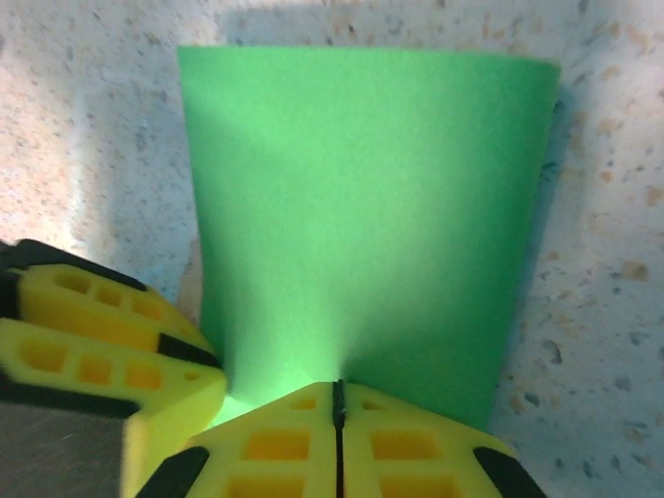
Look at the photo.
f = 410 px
pixel [563, 87] distance from lens: 68 mm.
pixel [310, 447] depth estimate: 64 mm.
measured depth of pixel [298, 474]: 57 mm.
pixel [462, 330] depth (from camera): 79 mm.
pixel [175, 160] range from camera: 135 mm.
pixel [624, 419]-pixel [324, 31] closer to camera: Pixel [624, 419].
point-to-point distance pixel [563, 87]–pixel [324, 31]: 55 mm.
